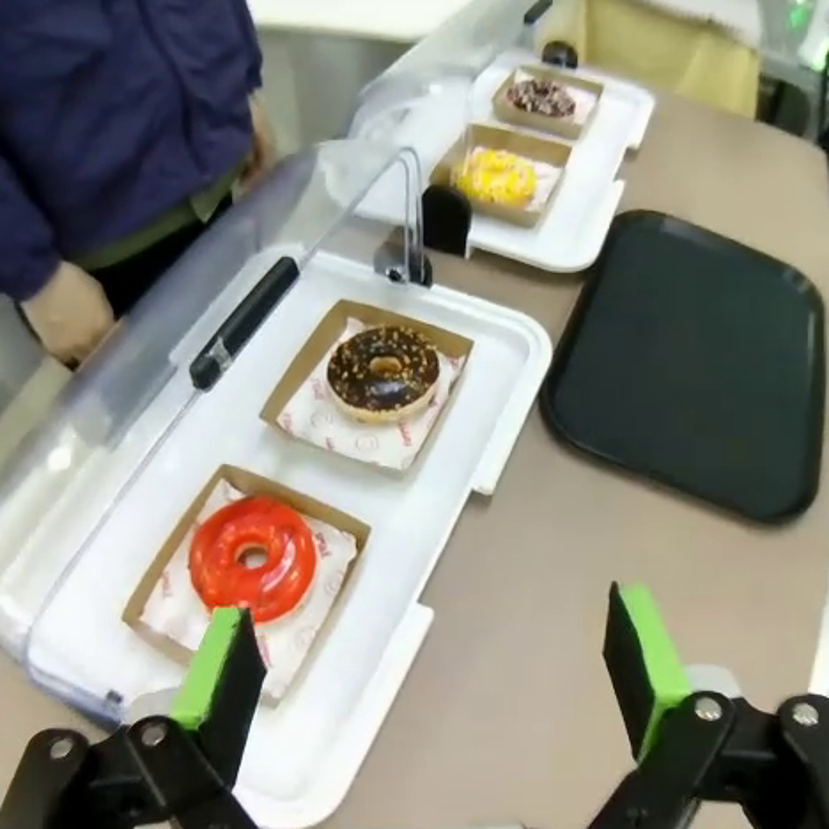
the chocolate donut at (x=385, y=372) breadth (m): 0.092
